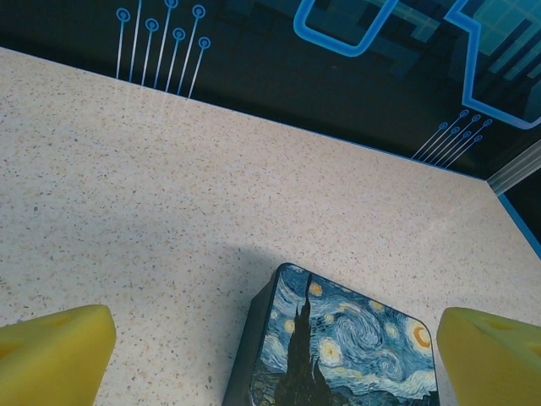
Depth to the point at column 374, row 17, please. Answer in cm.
48.7 centimetres
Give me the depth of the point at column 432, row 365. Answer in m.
0.307 metres
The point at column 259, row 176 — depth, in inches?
19.0 inches
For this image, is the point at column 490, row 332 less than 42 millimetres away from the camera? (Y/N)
N
